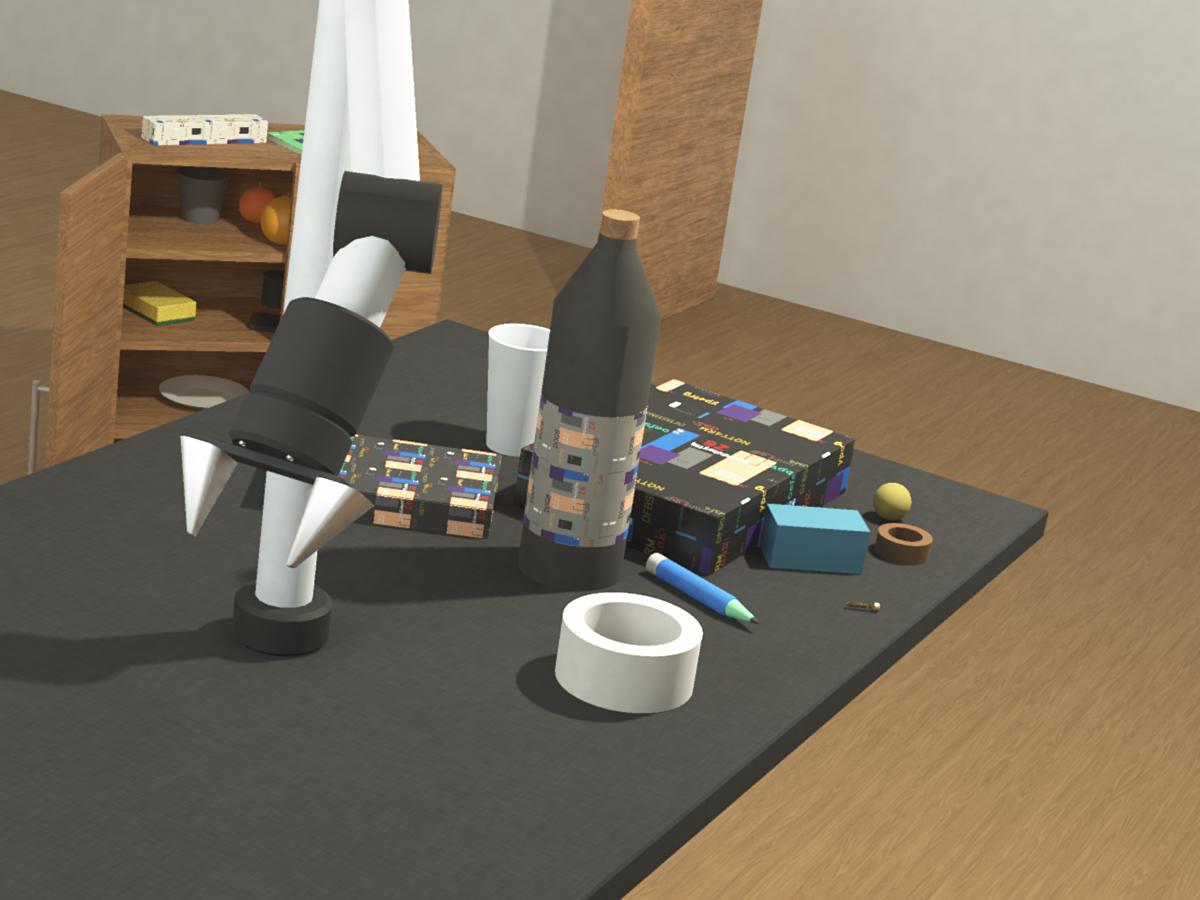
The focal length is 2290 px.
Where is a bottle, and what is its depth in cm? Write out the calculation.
Pixel: (591, 416)
Edge pixels: (568, 589), (621, 210)
Apparent size = sqrt((621 - 568)^2 + (589 - 210)^2) = 383 px
Physical size: about 31.8 cm
Distance from the camera = focal length * physical size / apparent size = 2290 * 31.8 / 383 = 190.1 cm
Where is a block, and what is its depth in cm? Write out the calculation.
Pixel: (814, 539)
Edge pixels: (761, 535), (867, 543)
Apparent size = sqrt((867 - 761)^2 + (543 - 535)^2) = 106 px
Physical size: about 9.3 cm
Distance from the camera = focal length * physical size / apparent size = 2290 * 9.3 / 106 = 200.9 cm
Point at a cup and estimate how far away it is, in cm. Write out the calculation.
Pixel: (514, 385)
Edge pixels: (504, 454), (520, 324)
Apparent size = sqrt((520 - 504)^2 + (454 - 324)^2) = 131 px
Physical size: about 12.6 cm
Distance from the camera = focal length * physical size / apparent size = 2290 * 12.6 / 131 = 220.3 cm
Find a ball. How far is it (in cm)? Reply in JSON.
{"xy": [892, 501], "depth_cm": 212.3}
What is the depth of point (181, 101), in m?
6.44
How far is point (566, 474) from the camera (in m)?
1.86
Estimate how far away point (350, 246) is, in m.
1.40
